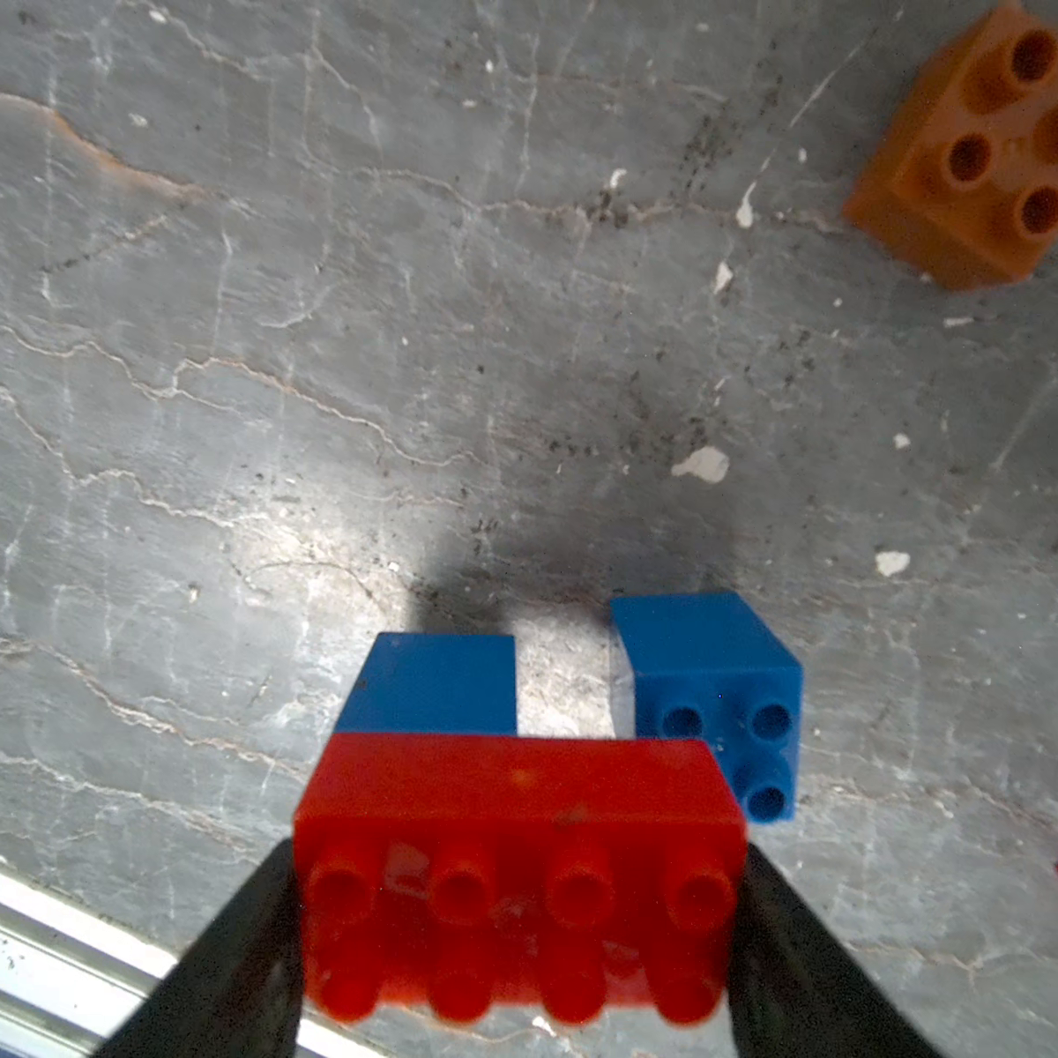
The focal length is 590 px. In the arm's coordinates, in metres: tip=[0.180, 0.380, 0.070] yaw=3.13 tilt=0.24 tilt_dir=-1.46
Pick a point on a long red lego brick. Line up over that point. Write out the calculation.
Long red lego brick: at (518, 826)
Spot straight below the gripper: (526, 868)
Gap right in the image ≈ 0.000 m
Gap up in the image ≈ 0.016 m
Image right, in the arm's axes = (cos(yaw), sin(yaw)) = (cos(3.13), sin(3.13)) = (-1.000, 0.012)
Image up, in the arm's axes = (-sin(yaw), cos(yaw)) = (-0.012, -1.000)
Move = gap right · image right + gap up · image up = 0.000 · (-1.000, 0.012) + 0.016 · (-0.012, -1.000) = (0.000, -0.016) m
New position = tip + move = (0.180, 0.380) + (0.000, -0.016) = (0.180, 0.364) m
Length of the move = √(0.000² + (-0.016)²) = 0.016 m
Already lined up (within 0.02 m)? 0.016 < 0.02, so yes
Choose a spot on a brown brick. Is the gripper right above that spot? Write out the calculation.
Brown brick: at (990, 146)
Spot straight below the gripper: (526, 868)
Gap right in the image ≈ 0.079 m
Gap up in the image ≈ 0.108 m
Image right, in the arm's axes = (cos(yaw), sin(yaw)) = (cos(3.13), sin(3.13)) = (-1.000, 0.012)
Image up, in the arm's axes = (-sin(yaw), cos(yaw)) = (-0.012, -1.000)
Move = gap right · image right + gap up · image up = 0.079 · (-1.000, 0.012) + 0.108 · (-0.012, -1.000) = (-0.080, -0.107) m
New position = tip + move = (0.180, 0.380) + (-0.080, -0.107) = (0.100, 0.273) m
Length of the move = √((-0.080)² + (-0.107)²) = 0.134 m
Lined up (within 0.02 m)? 0.134 ≥ 0.02, so no
